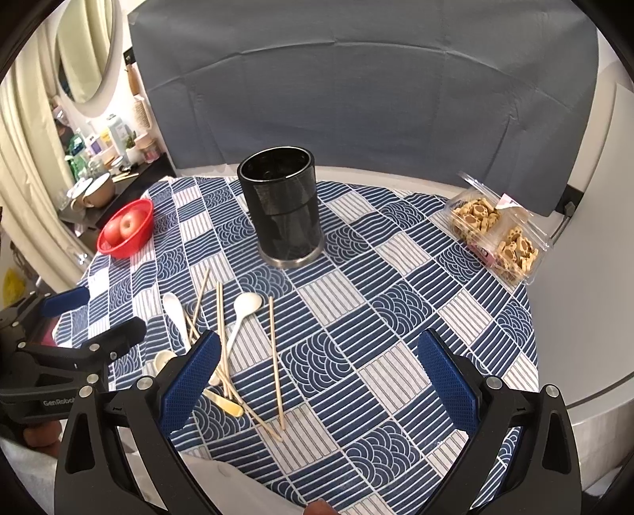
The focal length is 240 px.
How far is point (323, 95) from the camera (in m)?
0.42
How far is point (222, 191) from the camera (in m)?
0.56
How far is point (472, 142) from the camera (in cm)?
39.5
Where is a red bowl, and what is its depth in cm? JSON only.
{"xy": [128, 247], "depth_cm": 41.2}
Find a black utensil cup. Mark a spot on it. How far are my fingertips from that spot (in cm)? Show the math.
Where the fingertips would meet: at (318, 330), depth ≈ 12.9 cm
Black utensil cup: at (278, 183), depth ≈ 27.8 cm
Ahead = object depth - fingertip depth = 27.8 - 12.9 = 14.9 cm
Right of the fingertips ≈ -4.6 cm
Down from the fingertips ≈ -13.2 cm
Straight-line distance = sqrt(ahead^2 + right^2 + down^2) = sqrt(14.9^2 + (-4.6)^2 + (-13.2)^2) = 20.4 cm
